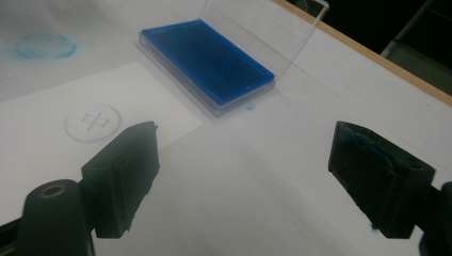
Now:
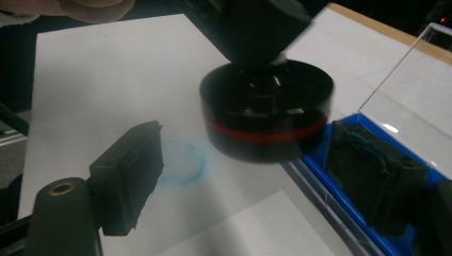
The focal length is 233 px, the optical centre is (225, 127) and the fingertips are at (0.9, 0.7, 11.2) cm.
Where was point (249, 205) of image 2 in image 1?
[110, 69]
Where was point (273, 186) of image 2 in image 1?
[127, 57]
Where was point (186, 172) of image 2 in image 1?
[58, 52]
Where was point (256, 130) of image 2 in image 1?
out of view
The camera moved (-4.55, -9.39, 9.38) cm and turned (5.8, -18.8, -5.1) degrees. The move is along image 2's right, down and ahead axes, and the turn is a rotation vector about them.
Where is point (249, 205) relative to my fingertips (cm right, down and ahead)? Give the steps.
Match in image 1: (110, 69)
Lens distortion: small
Without the rotation = (110, 69) rotated by (-5.8, 18.8, 5.1) degrees = (200, 92)
Parallax in y = 92 - 205 = -113 px
Pixels from centre = 92 - 127 = -35 px
Depth = (focal length · move down - pixels from centre · move ahead) / parallax = (233 · (-9.39) - (-35) · 9.38) / (-113) = (-2187.87 - (-328.3)) / (-113) = -1859.57 / (-113) = 16.5 cm
Right of the camera = (x - centre x) · depth / focal length = (249 - 225) · 16.5 / 233 = 1.7 cm
Down from the camera = (y - centre y) · depth / focal length = (205 - 127) · 16.5 / 233 = 5.5 cm
From the fingertips = (right, down, depth) - fingertips = (1.7, 5.5, 16.5) - (0.9, 0.7, 11.2) = (0.8, 4.8, 5.3) cm
If I closed now, would that point be between the fingertips? no
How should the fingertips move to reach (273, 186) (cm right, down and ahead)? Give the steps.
Match in image 1: (127, 57)
Lens distortion: small
Without the rotation = (127, 57) rotated by (-5.8, 18.8, 5.1) degrees = (215, 82)
Parallax in y = 82 - 186 = -104 px
Pixels from centre = 82 - 127 = -45 px
Depth = (focal length · move down - pixels from centre · move ahead) / parallax = (233 · (-9.39) - (-45) · 9.38) / (-104) = (-2187.87 - (-422.1)) / (-104) = -1765.77 / (-104) = 17.0 cm
Right of the camera = (x - centre x) · depth / focal length = (273 - 225) · 17.0 / 233 = 3.5 cm
Down from the camera = (y - centre y) · depth / focal length = (186 - 127) · 17.0 / 233 = 4.3 cm
From the fingertips = (right, down, depth) - fingertips = (3.5, 4.3, 17.0) - (0.9, 0.7, 11.2) = (2.6, 3.6, 5.8) cm
If I closed now, would that point be between the fingertips? no
